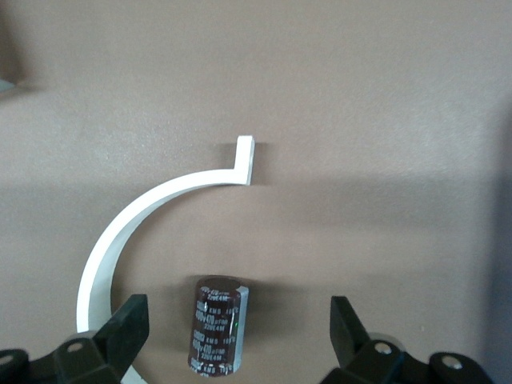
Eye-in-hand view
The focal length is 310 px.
To make space for a caption beside the capacitor, away from the white curved bracket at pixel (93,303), should the image be padded on the right or left edge? Format: JSON
Answer: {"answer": "right"}
After swapping the positions of the white curved bracket and the capacitor in an editor, which side of the white curved bracket is the capacitor on, left or right? Format: JSON
Answer: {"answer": "left"}
